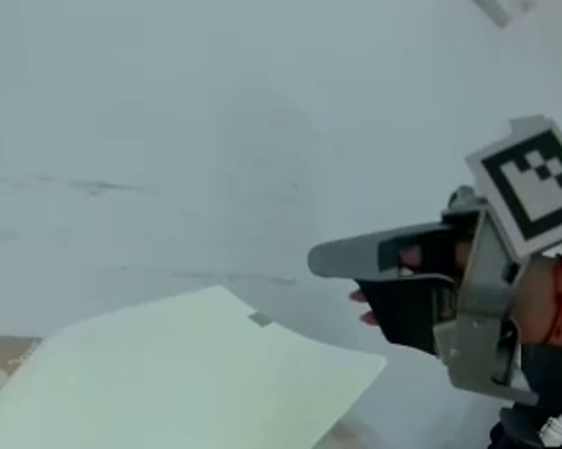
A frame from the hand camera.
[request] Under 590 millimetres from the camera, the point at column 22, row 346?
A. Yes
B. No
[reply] A.
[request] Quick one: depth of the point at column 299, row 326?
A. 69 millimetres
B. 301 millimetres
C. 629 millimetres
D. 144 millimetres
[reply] C.
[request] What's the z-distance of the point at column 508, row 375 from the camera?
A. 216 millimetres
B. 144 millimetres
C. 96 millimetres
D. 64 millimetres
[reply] B.
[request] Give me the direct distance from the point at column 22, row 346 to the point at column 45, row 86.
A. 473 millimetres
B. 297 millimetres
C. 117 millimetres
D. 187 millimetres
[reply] A.
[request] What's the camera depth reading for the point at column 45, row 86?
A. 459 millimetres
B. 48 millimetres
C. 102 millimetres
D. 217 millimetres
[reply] A.
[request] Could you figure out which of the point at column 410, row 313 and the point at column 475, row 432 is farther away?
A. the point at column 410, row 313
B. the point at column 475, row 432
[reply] B.
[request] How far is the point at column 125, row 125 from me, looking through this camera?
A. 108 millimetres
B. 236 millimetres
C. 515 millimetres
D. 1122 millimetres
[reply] C.
